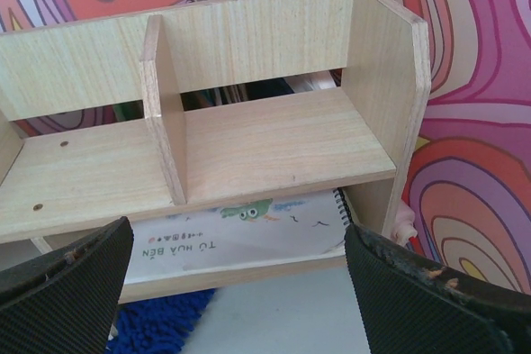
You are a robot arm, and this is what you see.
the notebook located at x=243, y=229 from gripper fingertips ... 27 centimeters
